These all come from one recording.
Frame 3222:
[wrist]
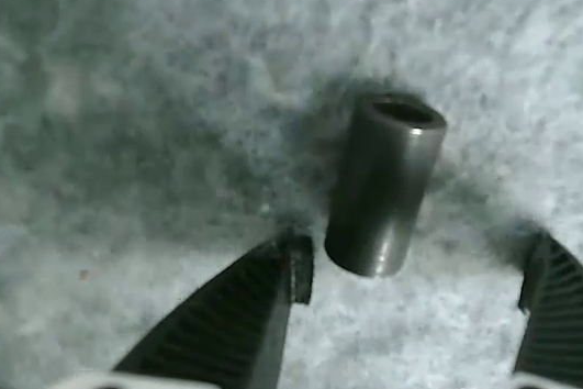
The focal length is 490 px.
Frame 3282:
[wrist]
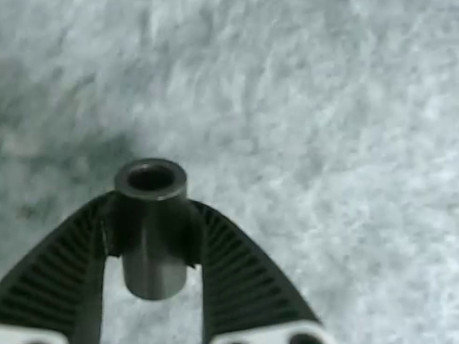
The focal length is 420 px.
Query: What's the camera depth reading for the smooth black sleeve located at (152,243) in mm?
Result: 109 millimeters
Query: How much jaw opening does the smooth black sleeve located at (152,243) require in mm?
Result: 23 millimeters
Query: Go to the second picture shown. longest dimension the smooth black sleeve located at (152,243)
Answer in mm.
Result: 40 millimeters
